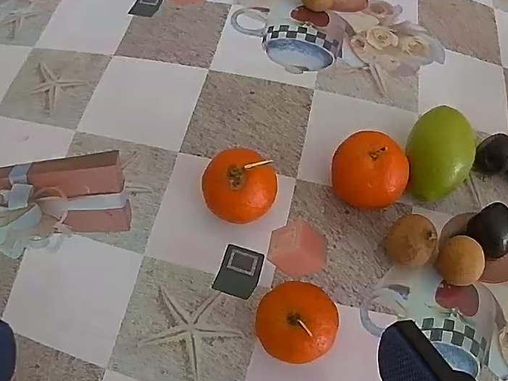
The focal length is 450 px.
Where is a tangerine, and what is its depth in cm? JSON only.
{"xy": [240, 192], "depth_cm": 20.5}
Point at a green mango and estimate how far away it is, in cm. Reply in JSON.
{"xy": [441, 142], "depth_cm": 19.9}
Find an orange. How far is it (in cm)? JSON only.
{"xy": [368, 166], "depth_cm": 19.9}
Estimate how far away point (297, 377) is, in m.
0.193
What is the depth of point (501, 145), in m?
0.205
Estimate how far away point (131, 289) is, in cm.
22.1
